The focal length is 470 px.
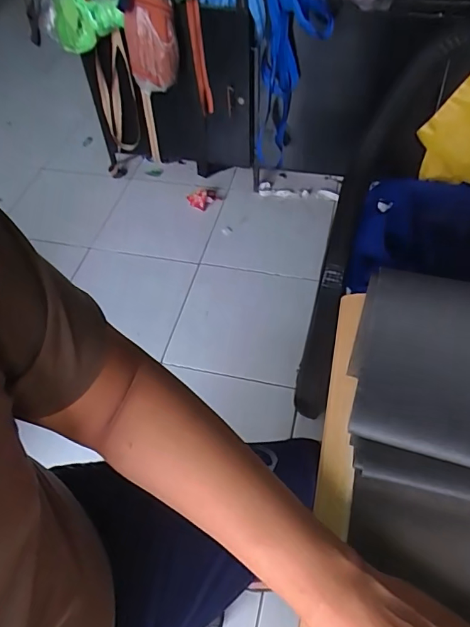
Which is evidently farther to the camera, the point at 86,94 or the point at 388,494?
the point at 86,94

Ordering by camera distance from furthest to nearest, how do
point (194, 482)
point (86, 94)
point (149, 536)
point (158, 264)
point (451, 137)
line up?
point (86, 94)
point (158, 264)
point (451, 137)
point (149, 536)
point (194, 482)

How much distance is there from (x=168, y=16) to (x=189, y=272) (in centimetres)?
74.7

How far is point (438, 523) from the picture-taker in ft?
1.183

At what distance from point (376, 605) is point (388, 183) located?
980 millimetres

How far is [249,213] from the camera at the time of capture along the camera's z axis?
1.786 m

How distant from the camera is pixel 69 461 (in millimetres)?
600

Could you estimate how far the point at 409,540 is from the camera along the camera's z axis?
358 millimetres

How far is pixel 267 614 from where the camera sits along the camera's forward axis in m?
0.957

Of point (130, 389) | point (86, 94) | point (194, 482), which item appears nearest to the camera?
point (194, 482)

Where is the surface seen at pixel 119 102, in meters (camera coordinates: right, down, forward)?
(-0.388, -0.710, 1.594)

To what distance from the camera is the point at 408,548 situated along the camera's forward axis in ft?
1.168

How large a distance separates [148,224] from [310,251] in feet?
2.069

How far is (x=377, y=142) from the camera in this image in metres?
1.326

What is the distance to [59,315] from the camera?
32.3 cm

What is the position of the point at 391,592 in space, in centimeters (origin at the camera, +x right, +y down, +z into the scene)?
(10.3, 18.4, 31.0)

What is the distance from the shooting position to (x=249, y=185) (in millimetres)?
1815

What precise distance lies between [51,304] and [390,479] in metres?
0.290

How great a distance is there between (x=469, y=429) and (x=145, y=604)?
40.1cm

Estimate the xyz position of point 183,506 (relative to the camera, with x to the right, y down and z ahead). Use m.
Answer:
(-0.041, 0.153, 0.371)

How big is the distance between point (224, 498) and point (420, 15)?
133.5 cm

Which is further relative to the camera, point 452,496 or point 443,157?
point 443,157

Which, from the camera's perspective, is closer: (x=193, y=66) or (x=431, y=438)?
(x=431, y=438)
